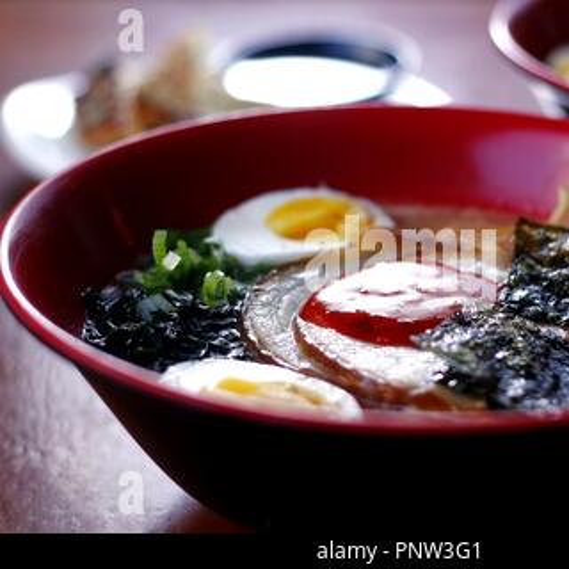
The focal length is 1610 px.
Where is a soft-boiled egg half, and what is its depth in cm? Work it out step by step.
Position in the image: (260, 386)
Opposite edges: (166, 370), (360, 406)
Span in pixels = √((360 - 166)² + (406 - 370)²) = 197 px
Real span ≈ 5.3 cm
Depth = focal length · real span / span in pixels = 1610 · 5.3 / 197 = 43.3 cm
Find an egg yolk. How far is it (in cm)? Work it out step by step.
Position in the image: (271, 392)
Opposite edges: (217, 383), (324, 400)
Span in pixels = √((324 - 217)² + (400 - 383)²) = 108 px
Real span ≈ 2.9 cm
Depth = focal length · real span / span in pixels = 1610 · 2.9 / 108 = 43.2 cm
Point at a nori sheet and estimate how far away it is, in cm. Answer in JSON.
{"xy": [525, 365], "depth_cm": 43.7}
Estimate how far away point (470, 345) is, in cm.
44.4
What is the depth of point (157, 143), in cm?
54.0
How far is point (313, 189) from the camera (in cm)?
57.0
